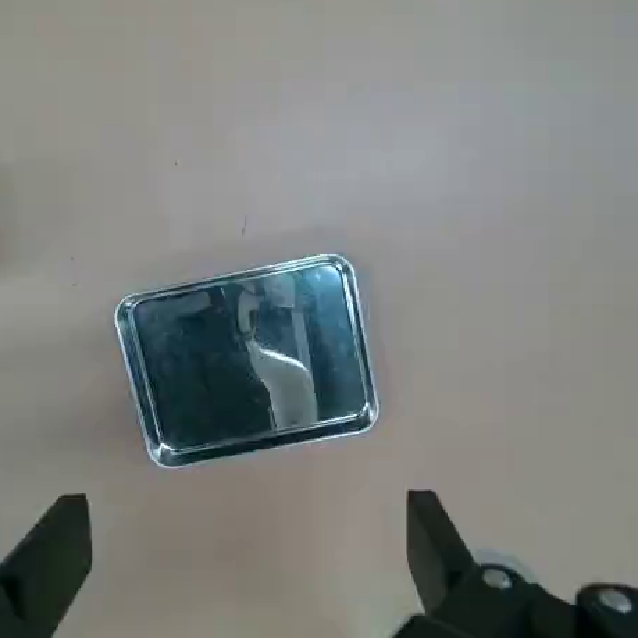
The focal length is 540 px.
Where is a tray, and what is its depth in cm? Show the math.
Pixel: (246, 362)
Endpoints: (131, 385), (365, 338)
Size in the image = sqrt((365 - 131)^2 + (385 - 338)^2) = 239 px
Real size: about 26.6 cm
Depth = focal length * real size / size in the image = 540 * 26.6 / 239 = 60.1 cm
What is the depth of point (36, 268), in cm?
59.8
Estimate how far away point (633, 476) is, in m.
0.627
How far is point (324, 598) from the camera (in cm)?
65.0
